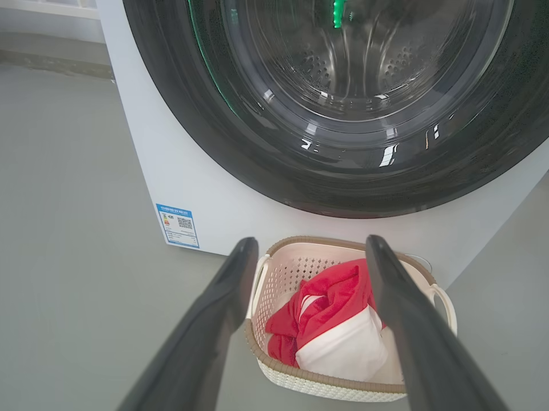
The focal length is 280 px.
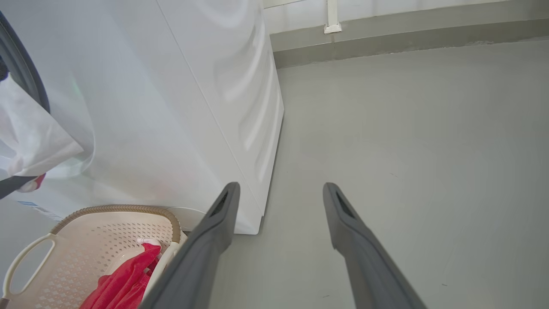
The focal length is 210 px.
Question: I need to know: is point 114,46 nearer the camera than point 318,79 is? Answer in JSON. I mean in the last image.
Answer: {"estimate": true}

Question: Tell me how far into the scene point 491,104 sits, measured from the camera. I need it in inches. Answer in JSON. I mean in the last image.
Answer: {"estimate_in": 22.7}

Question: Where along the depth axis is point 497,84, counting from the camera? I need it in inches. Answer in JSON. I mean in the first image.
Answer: {"estimate_in": 11.9}

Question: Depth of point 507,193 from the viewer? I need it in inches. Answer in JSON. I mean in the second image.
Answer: {"estimate_in": 16.2}

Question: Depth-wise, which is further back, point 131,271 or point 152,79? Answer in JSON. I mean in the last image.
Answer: {"estimate": "point 131,271"}

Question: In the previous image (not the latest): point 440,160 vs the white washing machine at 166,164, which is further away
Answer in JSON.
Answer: {"estimate": "white washing machine at 166,164"}

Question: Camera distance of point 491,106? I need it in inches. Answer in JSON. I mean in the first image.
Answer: {"estimate_in": 12.3}

